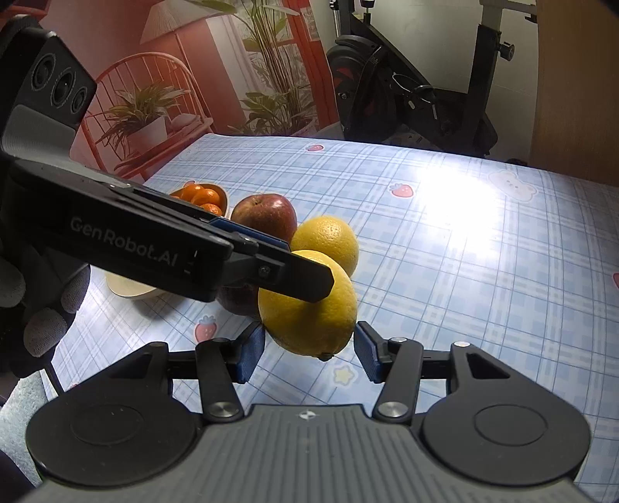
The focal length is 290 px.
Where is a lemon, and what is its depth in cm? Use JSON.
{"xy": [327, 235], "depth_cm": 21.7}
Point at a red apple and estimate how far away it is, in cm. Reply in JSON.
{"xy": [269, 213], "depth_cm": 25.3}
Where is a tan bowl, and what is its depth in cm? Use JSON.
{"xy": [218, 189], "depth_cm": 36.0}
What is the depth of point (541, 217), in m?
0.226
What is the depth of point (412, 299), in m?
0.218
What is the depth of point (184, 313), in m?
0.274
